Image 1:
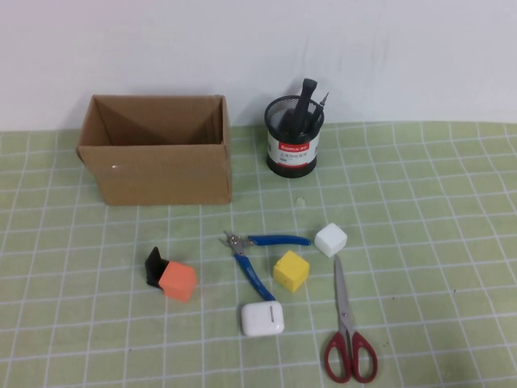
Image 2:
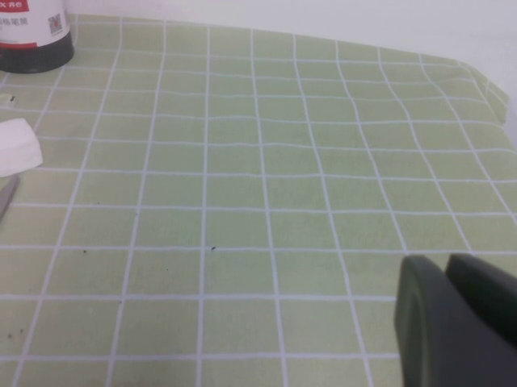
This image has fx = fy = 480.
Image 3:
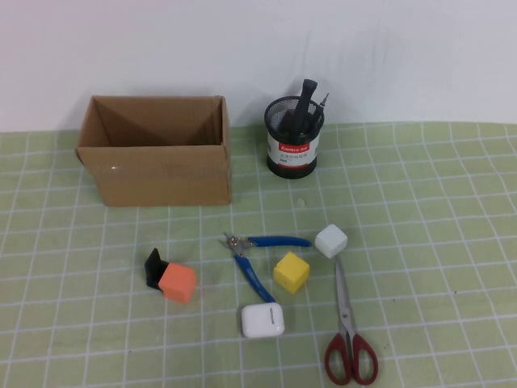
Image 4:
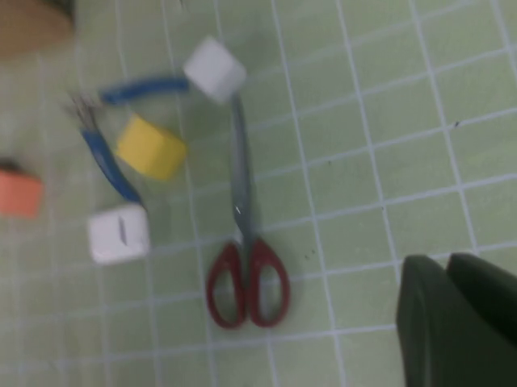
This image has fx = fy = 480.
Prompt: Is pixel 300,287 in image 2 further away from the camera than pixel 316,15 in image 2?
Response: no

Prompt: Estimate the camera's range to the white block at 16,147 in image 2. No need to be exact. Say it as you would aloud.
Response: thirty centimetres

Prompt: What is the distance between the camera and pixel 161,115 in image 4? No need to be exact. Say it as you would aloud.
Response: thirty-eight centimetres

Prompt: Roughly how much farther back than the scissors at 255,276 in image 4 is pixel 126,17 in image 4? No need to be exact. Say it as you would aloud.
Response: ten centimetres

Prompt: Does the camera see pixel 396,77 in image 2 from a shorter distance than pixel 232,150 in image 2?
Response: no

